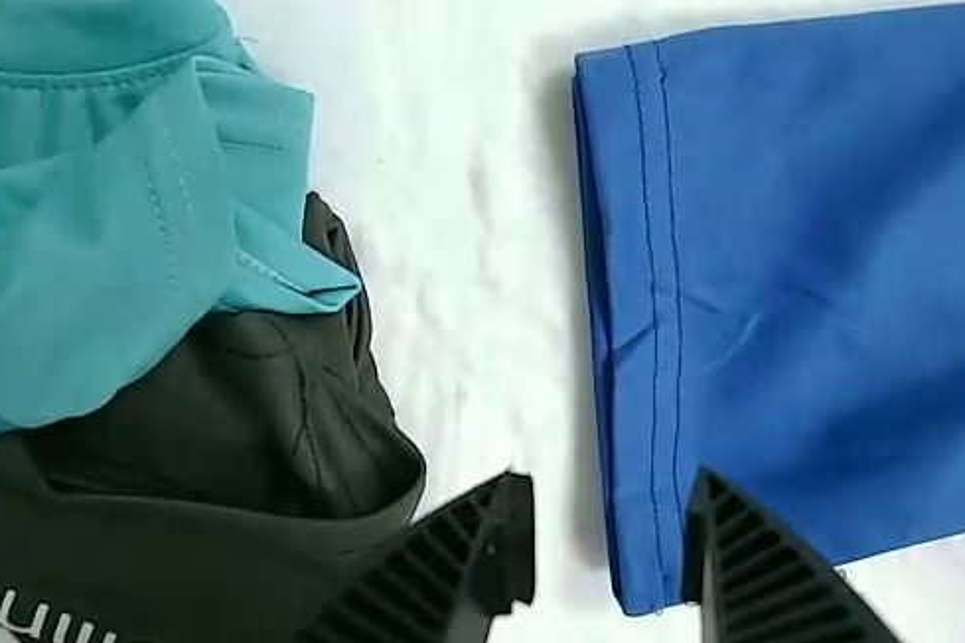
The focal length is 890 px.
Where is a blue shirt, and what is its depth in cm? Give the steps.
Location: (871, 300)
Endpoints: (883, 12), (927, 541)
Apparent span = sqrt((927 - 883)**2 + (541 - 12)**2) = 531 px
Physical span ~ 14.2 cm
Distance from the camera = focal length * physical span / apparent span = 890 * 14.2 / 531 = 23.8 cm
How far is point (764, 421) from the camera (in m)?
0.253
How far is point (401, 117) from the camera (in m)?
0.244
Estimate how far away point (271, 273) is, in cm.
21.7
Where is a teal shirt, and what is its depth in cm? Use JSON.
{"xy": [101, 202], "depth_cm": 18.5}
